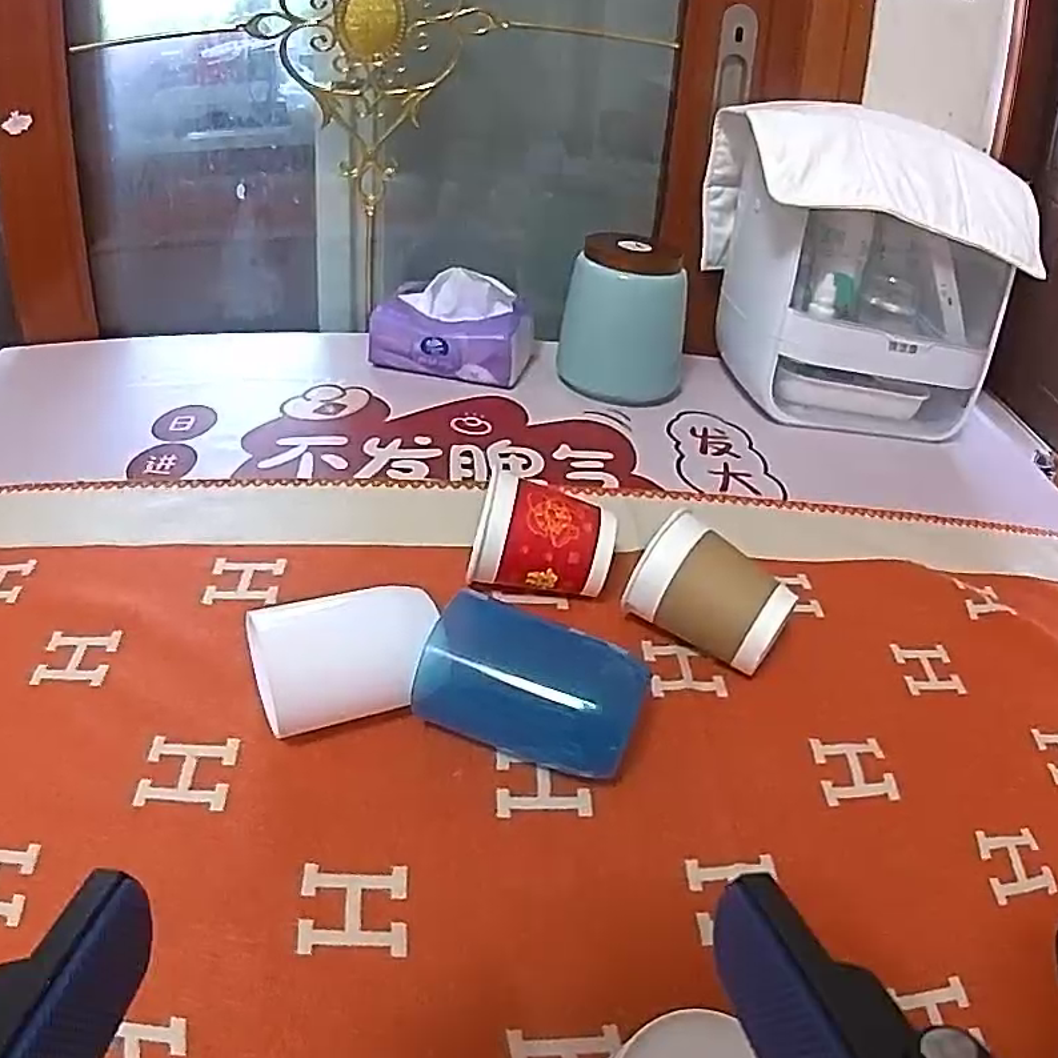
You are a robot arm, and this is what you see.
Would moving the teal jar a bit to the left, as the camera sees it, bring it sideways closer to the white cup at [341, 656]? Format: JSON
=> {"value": "yes"}
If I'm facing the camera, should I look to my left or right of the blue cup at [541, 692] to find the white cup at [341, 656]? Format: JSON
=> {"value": "right"}
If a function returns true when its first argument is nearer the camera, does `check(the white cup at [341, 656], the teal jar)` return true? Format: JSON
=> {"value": "yes"}
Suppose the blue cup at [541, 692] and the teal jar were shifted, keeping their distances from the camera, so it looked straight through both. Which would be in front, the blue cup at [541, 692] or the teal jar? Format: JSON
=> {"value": "the blue cup"}
